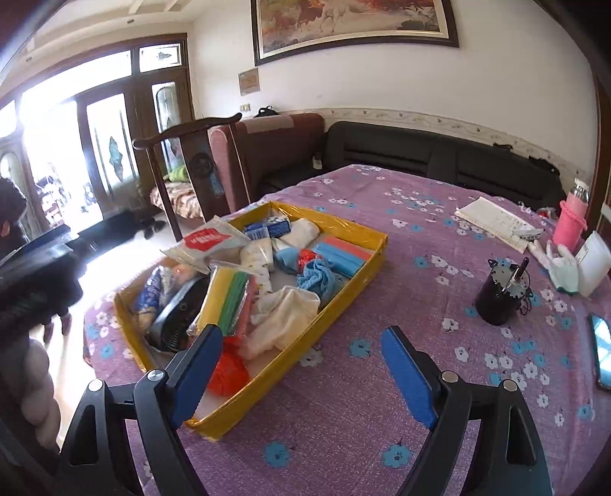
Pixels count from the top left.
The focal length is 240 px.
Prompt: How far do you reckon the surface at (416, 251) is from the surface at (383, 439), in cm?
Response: about 27.7 cm

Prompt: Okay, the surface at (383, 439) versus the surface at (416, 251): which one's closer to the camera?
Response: the surface at (383, 439)

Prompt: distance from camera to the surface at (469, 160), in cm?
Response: about 108.6 cm

